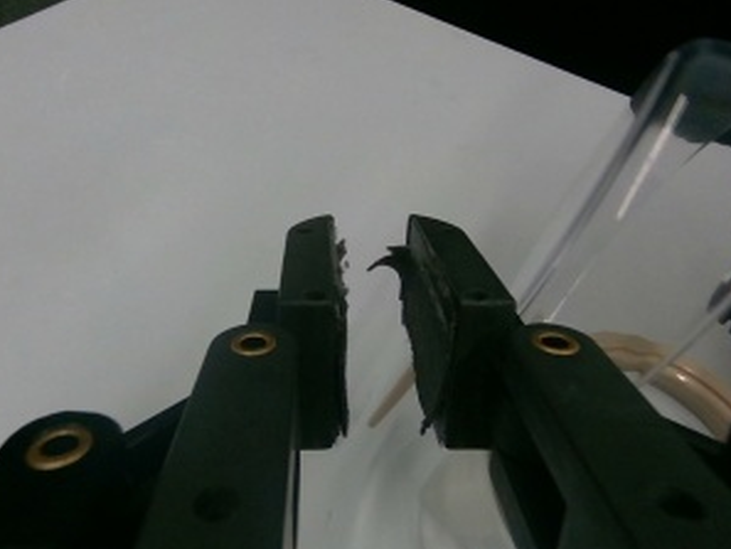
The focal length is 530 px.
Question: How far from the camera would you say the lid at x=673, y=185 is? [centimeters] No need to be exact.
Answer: The depth is 38 cm.

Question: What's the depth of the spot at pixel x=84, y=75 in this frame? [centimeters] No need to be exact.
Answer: Its depth is about 33 cm.

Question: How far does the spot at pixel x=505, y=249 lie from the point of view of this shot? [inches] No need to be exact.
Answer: Around 12 in.

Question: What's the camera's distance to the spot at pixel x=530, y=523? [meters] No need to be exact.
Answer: Close to 0.07 m.

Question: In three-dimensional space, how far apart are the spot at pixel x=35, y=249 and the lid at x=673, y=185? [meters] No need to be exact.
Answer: roughly 0.39 m

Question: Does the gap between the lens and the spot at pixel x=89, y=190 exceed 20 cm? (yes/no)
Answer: yes

